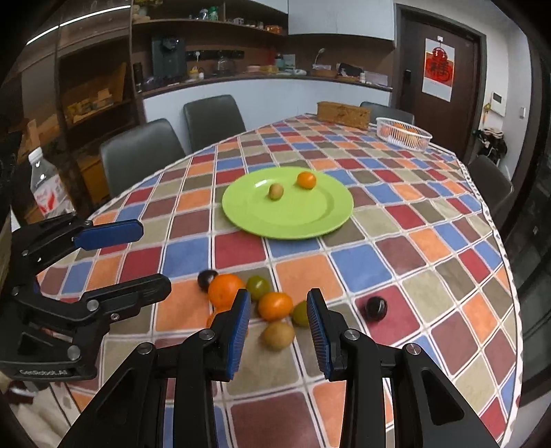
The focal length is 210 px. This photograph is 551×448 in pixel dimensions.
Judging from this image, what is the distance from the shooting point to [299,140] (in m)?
0.651

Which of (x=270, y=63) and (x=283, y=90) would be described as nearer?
(x=283, y=90)

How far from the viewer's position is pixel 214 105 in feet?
3.304

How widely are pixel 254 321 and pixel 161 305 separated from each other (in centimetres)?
11.5

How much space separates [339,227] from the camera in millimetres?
318

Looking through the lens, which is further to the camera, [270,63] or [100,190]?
[270,63]

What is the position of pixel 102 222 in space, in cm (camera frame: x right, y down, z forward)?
(-38.7, -3.4, 34.6)

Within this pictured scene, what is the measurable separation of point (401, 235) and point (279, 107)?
67.00 inches

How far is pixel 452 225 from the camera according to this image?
327mm

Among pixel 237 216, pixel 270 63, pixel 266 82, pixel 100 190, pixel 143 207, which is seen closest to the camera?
pixel 237 216

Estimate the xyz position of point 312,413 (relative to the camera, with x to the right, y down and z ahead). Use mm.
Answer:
(30, 153, 136)

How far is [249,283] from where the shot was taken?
0.216 metres

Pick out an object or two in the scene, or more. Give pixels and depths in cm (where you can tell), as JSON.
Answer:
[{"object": "wicker box", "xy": [343, 111], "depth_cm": 82.7}, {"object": "dark plum", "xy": [206, 278], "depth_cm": 22.5}, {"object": "green plate", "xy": [310, 224], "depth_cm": 30.3}, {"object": "brown kiwi", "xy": [279, 335], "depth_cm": 17.6}, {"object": "water bottle", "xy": [47, 187]}]

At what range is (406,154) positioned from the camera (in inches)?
24.20

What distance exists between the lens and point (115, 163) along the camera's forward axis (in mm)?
646

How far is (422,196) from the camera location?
15.67 inches

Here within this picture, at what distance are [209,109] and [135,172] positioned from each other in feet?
1.848

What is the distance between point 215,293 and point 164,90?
1100 mm
